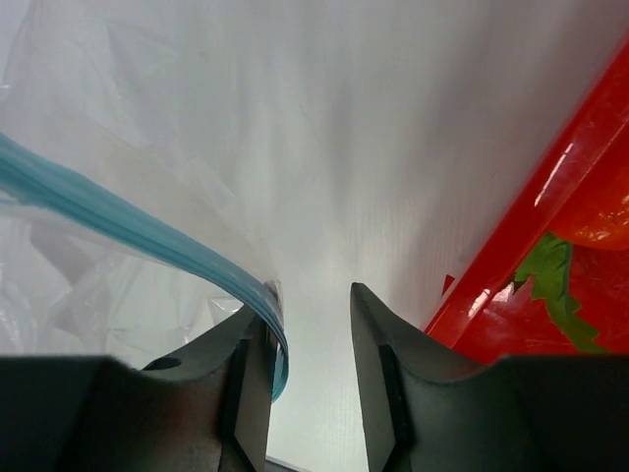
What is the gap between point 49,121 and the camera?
0.30 m

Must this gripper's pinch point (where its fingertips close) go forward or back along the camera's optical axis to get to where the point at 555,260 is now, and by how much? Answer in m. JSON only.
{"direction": "forward", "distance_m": 0.022}

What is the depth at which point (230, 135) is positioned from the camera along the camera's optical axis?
0.25 metres

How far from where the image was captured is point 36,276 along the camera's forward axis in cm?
36.7

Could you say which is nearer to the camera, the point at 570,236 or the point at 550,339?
the point at 570,236

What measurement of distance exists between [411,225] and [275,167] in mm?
91

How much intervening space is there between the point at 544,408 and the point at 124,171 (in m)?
0.32

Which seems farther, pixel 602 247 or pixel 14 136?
pixel 14 136

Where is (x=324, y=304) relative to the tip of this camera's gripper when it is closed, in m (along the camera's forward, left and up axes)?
(0.121, -0.006, -0.026)

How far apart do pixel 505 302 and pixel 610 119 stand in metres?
0.13

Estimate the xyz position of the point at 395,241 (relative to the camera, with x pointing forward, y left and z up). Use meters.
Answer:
(0.233, -0.046, -0.001)

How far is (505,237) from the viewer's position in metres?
0.13

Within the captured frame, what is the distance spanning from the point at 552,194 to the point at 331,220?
139mm

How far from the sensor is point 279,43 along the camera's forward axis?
0.21 m

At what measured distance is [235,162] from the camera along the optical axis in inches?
9.96

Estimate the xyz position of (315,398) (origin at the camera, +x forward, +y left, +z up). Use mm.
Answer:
(312, 2, -129)

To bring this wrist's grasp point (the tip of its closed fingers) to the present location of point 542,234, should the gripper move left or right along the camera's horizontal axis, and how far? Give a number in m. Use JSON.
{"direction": "right", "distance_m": 0.077}

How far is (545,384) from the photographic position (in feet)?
0.11

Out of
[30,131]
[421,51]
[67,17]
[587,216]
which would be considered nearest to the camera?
[587,216]

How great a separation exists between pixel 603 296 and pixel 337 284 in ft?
0.49

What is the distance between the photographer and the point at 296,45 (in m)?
0.21

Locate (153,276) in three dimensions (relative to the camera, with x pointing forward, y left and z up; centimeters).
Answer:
(32.1, 13.8, -3.1)

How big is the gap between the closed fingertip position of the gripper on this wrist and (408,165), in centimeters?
10.1

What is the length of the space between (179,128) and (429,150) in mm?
165

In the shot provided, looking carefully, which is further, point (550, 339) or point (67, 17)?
point (67, 17)

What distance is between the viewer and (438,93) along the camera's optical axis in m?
0.19

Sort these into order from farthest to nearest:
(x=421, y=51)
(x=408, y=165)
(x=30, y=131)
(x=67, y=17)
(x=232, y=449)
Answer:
(x=30, y=131) → (x=67, y=17) → (x=408, y=165) → (x=421, y=51) → (x=232, y=449)
